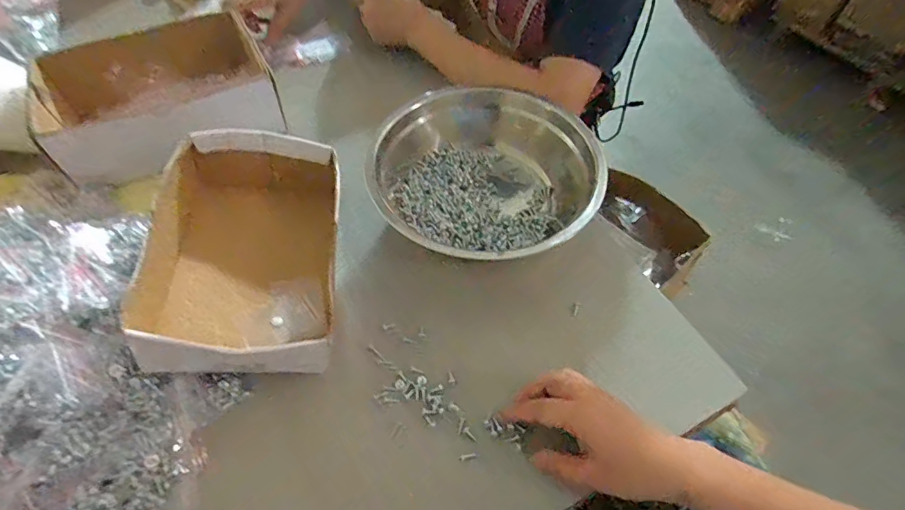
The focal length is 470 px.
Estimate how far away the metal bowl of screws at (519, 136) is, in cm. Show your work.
Opposite edges: (364, 172), (607, 172)
Physical span ≈ 26.6 cm
Span in the image = 607 - 364 = 243 px
Depth = focal length · physical span / span in the image = 470 · 26.6 / 243 = 51.4 cm
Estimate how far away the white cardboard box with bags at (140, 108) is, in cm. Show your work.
Opposite edges: (29, 131), (271, 70)
Physical span ≈ 31.2 cm
Span in the image = √((271 - 29)² + (131 - 70)²) = 250 px
Depth = focal length · physical span / span in the image = 470 · 31.2 / 250 = 58.7 cm
